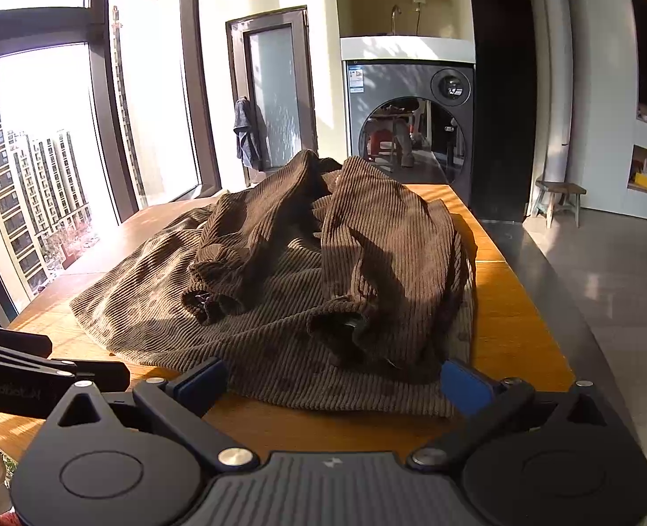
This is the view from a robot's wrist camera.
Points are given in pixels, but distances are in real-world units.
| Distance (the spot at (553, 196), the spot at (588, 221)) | 0.4 m |
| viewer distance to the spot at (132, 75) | 1.2 m |
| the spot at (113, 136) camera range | 1.0 m |
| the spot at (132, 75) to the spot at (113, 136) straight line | 0.4 m |
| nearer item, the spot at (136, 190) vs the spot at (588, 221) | the spot at (136, 190) |
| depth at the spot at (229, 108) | 1.6 m |
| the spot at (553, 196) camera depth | 1.5 m |
